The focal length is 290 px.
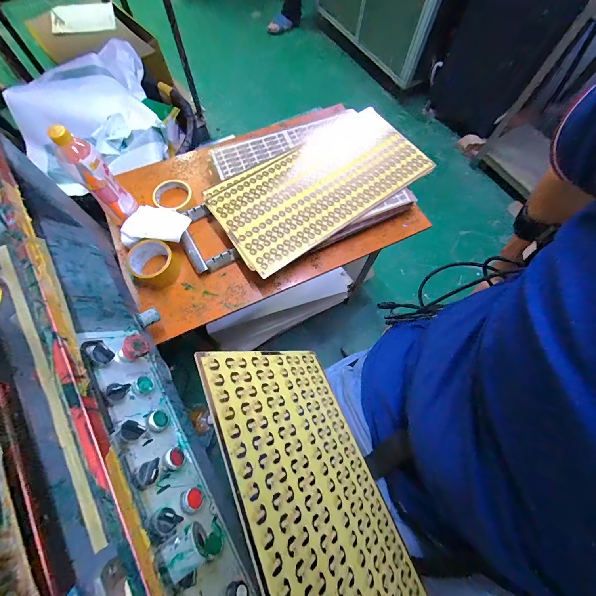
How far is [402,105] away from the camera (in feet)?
6.32

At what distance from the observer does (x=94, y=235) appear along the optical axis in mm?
576

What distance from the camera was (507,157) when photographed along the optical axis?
1400 millimetres

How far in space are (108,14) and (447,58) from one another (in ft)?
5.88

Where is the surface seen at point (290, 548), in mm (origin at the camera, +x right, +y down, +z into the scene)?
(-6, 217, 248)

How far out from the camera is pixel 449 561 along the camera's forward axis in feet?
1.24

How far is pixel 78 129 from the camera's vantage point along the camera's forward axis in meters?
0.80

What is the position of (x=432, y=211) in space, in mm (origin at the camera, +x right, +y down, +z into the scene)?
(702, -451, 1500)

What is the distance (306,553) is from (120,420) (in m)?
0.28

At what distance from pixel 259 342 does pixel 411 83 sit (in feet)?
5.60

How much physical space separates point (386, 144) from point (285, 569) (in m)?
0.81

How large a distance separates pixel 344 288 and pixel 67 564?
1.05m

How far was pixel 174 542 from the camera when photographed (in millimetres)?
275

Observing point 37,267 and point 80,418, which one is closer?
point 80,418

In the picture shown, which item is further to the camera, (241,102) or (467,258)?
(241,102)

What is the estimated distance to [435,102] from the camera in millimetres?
1884

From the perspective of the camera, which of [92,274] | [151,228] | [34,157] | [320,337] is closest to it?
[92,274]

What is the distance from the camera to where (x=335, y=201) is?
26.02 inches

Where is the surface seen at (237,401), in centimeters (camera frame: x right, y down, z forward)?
(-6.3, 10.8, 29.8)

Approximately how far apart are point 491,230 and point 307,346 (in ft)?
3.66

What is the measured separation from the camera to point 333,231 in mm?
637

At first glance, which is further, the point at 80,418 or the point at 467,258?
the point at 467,258

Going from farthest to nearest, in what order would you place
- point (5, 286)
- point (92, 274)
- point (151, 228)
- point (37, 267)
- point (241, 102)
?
point (241, 102), point (151, 228), point (92, 274), point (5, 286), point (37, 267)
